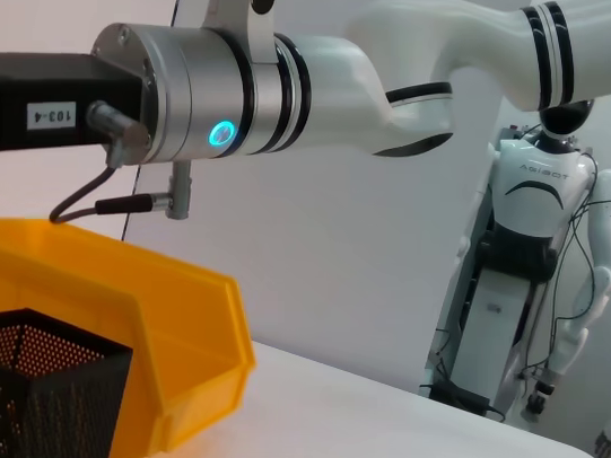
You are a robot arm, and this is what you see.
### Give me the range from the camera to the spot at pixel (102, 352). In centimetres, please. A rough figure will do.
35cm

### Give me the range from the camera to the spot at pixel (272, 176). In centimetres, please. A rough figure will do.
82cm

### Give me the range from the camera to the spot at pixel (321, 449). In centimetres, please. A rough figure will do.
56cm

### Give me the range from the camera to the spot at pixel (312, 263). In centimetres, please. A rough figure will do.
81cm

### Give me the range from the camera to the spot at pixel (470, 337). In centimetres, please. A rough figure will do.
247cm

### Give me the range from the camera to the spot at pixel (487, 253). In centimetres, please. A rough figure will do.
235cm

